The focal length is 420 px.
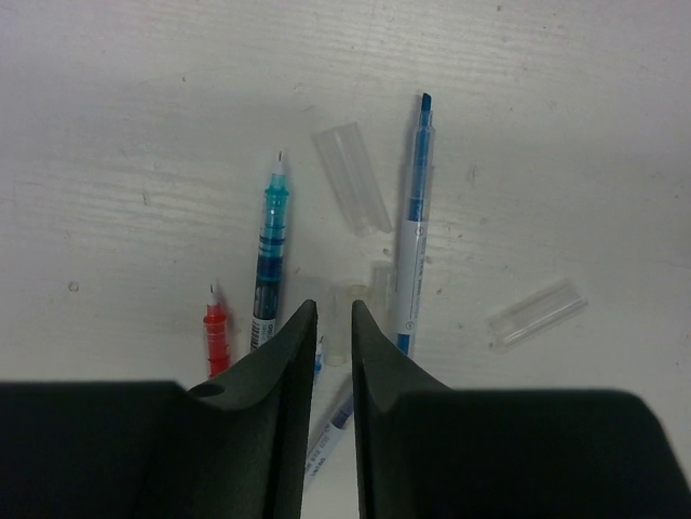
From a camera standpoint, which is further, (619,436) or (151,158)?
(151,158)

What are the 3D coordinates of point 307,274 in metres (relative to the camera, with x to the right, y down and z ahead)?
(-0.018, 0.005, 0.170)

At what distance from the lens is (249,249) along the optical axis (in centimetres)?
16.4

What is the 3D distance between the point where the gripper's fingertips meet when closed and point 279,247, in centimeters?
3.8

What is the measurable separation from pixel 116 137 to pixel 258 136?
0.162 ft

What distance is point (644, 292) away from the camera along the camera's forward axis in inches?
7.43

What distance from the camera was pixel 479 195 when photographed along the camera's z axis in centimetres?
16.6

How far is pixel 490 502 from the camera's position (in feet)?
0.096

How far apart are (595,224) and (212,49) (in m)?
0.162

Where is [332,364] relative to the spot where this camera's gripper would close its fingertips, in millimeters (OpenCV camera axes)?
(-1, 21, 37)

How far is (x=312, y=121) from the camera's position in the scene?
15.0 cm

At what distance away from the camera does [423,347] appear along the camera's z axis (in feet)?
0.614

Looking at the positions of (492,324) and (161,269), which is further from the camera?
(492,324)

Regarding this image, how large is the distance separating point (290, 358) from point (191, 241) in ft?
0.287

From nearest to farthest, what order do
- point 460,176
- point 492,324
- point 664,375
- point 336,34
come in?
1. point 336,34
2. point 460,176
3. point 492,324
4. point 664,375

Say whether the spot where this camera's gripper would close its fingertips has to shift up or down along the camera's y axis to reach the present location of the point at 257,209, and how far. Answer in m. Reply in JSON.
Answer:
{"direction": "up", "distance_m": 0.045}

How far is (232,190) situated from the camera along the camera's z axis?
0.511ft

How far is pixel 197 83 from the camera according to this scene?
5.61 inches

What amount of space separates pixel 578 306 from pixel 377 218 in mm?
101

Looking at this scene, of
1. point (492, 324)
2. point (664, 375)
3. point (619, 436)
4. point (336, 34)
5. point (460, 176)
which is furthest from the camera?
point (664, 375)

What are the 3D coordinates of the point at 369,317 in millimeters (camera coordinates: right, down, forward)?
(5, 17, 129)

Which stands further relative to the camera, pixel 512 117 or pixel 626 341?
pixel 626 341

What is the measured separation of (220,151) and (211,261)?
4.2 cm

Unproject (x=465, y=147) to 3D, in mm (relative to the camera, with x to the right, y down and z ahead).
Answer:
(43, -43, 159)

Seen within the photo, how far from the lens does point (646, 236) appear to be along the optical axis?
17.9cm

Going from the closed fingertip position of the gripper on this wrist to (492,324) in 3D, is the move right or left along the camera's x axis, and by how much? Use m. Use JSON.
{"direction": "right", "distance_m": 0.071}

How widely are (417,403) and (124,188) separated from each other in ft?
0.499
